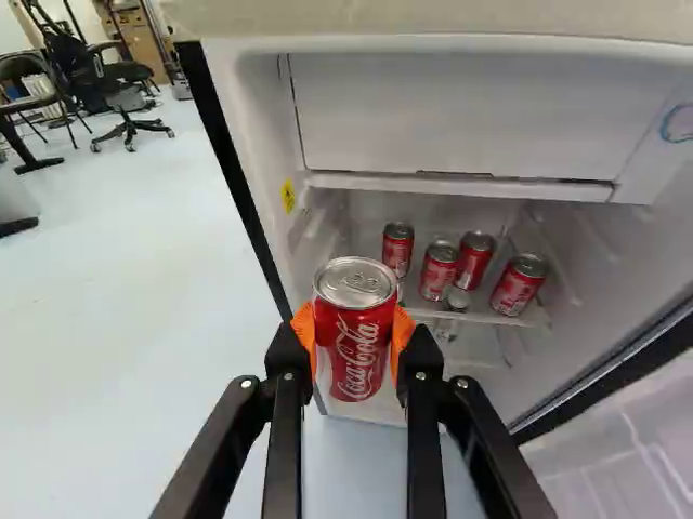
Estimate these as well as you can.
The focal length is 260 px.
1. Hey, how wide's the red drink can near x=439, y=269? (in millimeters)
around 52 millimeters
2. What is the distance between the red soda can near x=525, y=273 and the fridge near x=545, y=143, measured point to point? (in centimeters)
around 21.0 centimeters
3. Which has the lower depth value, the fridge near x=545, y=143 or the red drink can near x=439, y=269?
the fridge
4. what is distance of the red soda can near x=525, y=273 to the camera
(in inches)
around 15.5 inches
